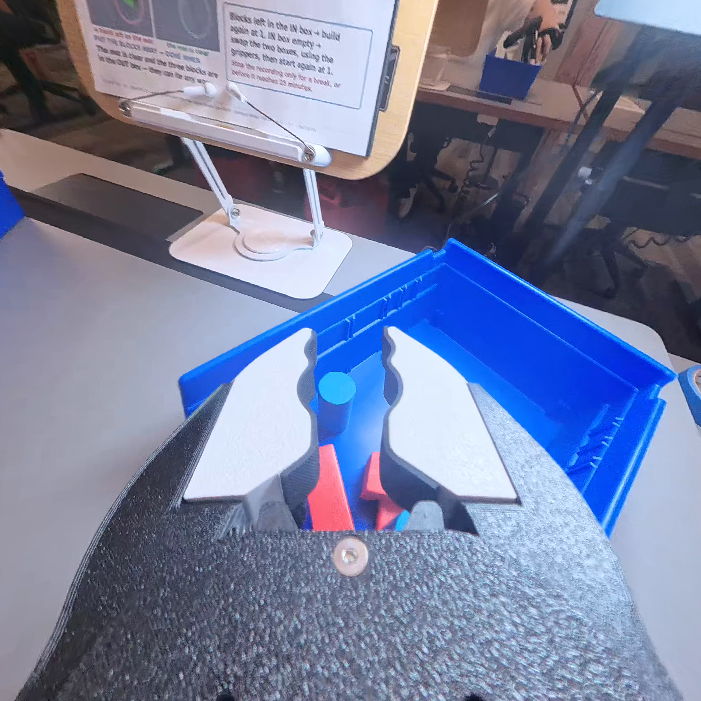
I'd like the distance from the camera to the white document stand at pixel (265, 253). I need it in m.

0.412 metres.

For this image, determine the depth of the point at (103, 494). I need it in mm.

225 millimetres.

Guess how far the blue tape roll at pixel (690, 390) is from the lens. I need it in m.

0.363 metres.

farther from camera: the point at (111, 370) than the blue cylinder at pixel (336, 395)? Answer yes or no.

Yes.

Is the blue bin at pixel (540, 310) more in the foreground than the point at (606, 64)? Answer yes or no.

Yes.

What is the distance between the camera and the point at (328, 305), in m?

0.231 metres.

